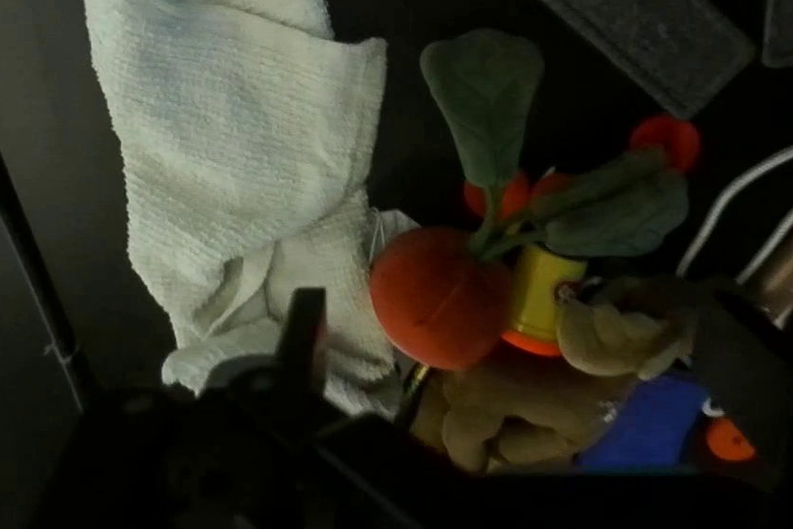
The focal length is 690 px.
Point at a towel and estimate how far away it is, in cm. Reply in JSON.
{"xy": [242, 97], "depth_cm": 35.3}
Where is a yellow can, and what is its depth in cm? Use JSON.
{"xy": [549, 274], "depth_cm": 37.6}
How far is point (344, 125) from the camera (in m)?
0.361
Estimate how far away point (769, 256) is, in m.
0.403
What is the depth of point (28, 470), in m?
0.505
